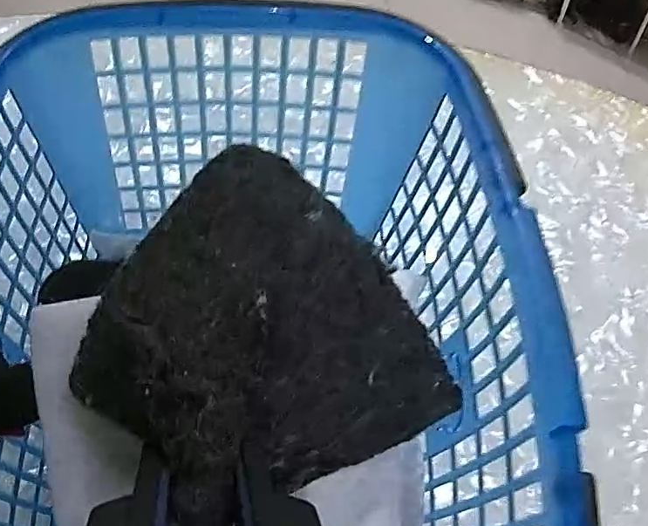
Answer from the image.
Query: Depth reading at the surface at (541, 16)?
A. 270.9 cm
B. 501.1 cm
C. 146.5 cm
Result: C. 146.5 cm
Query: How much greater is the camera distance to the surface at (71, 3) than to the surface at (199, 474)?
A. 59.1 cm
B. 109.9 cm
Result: B. 109.9 cm
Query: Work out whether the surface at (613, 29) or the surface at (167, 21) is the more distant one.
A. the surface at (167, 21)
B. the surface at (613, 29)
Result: B. the surface at (613, 29)
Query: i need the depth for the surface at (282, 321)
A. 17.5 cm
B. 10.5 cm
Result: B. 10.5 cm
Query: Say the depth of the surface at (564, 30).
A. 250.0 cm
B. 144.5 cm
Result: B. 144.5 cm
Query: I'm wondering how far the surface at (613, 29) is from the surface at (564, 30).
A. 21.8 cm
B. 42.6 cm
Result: A. 21.8 cm
